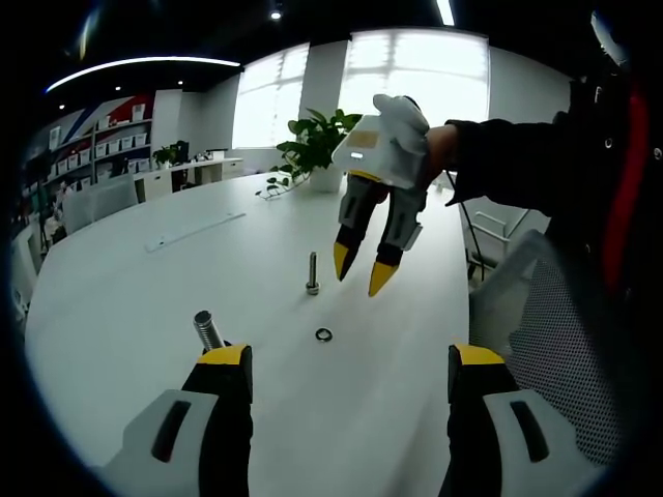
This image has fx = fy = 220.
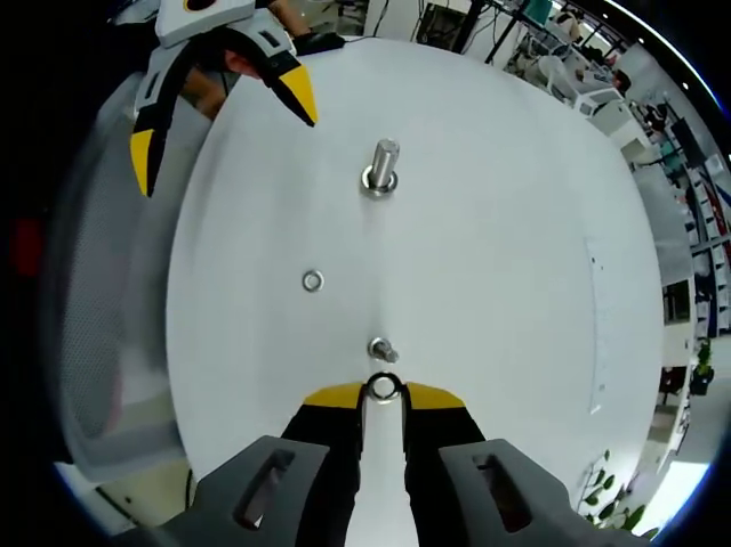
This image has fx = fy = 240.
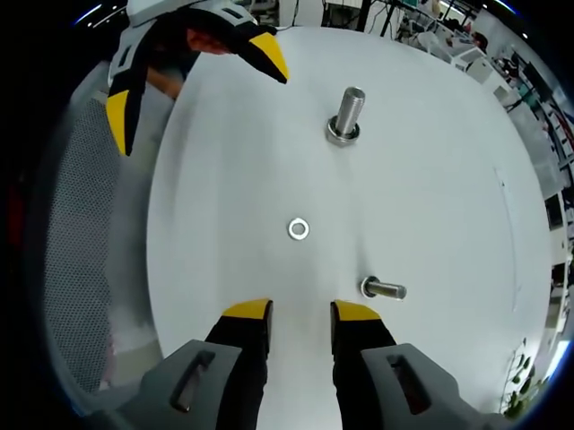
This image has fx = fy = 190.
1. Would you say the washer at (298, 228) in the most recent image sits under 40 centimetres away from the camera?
Yes.
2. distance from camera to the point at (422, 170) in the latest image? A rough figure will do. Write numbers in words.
Nineteen centimetres.
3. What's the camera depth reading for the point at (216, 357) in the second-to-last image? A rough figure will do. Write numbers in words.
Nineteen centimetres.
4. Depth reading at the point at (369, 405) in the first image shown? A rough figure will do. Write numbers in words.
Sixteen centimetres.
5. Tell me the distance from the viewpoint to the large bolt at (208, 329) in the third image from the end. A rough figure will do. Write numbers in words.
Fourteen centimetres.
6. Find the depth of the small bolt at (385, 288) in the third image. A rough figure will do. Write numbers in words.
Twelve centimetres.
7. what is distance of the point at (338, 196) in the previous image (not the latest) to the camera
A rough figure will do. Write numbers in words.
Twenty-three centimetres.
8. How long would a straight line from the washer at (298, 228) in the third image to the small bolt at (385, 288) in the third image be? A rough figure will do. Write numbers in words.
Nine centimetres.
